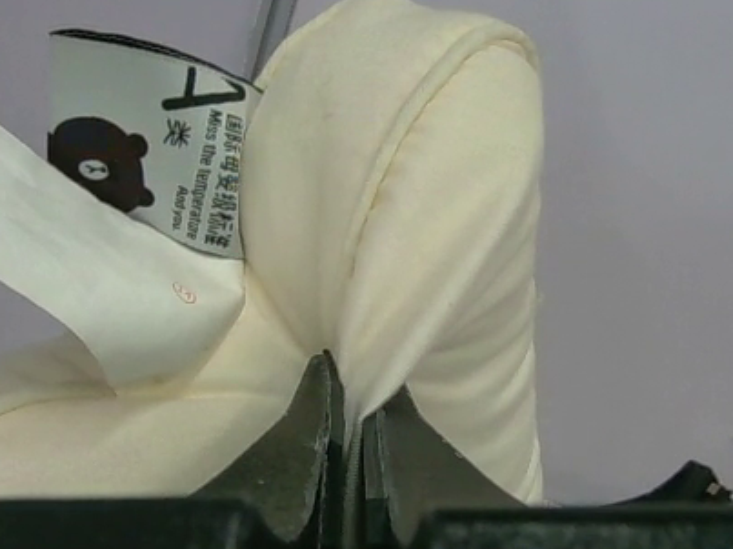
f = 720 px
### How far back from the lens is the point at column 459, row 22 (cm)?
Looks like 14.2 centimetres.

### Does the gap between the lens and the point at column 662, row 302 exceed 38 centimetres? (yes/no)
Yes

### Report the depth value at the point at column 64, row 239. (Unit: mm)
134 millimetres or so.

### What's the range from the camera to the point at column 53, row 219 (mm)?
Somewhere near 134 millimetres.

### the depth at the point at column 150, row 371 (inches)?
That's 5.5 inches.

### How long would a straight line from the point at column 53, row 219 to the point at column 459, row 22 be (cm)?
Roughly 8.8 centimetres in a straight line.

